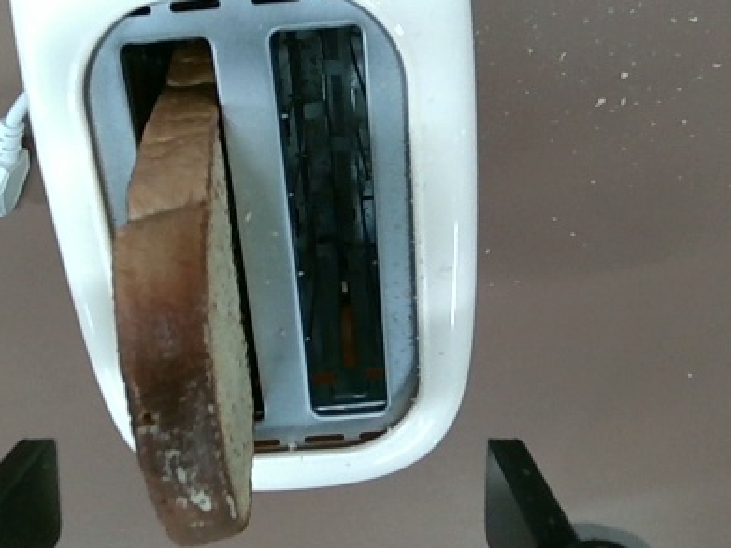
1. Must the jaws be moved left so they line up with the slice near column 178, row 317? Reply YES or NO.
YES
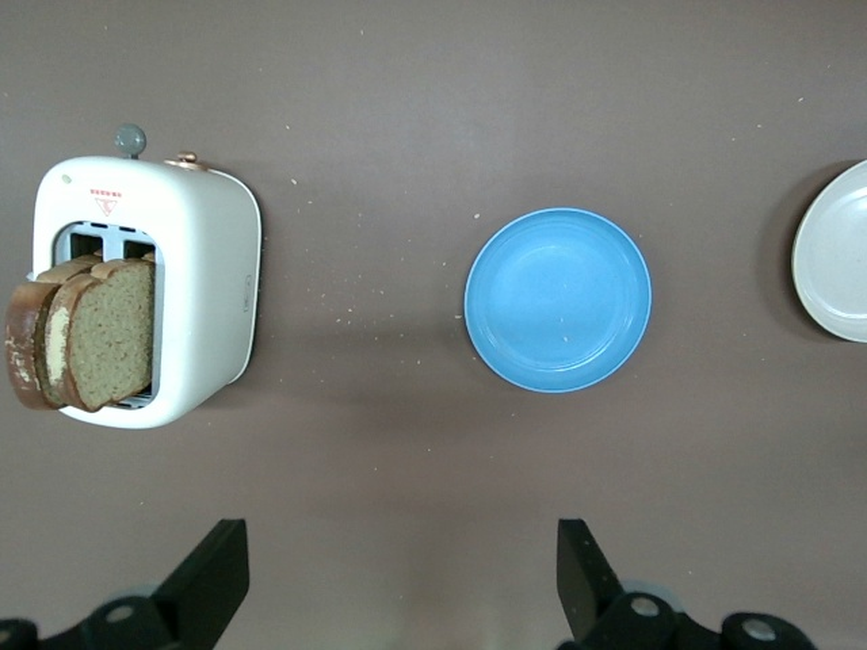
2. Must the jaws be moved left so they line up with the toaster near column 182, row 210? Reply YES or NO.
YES
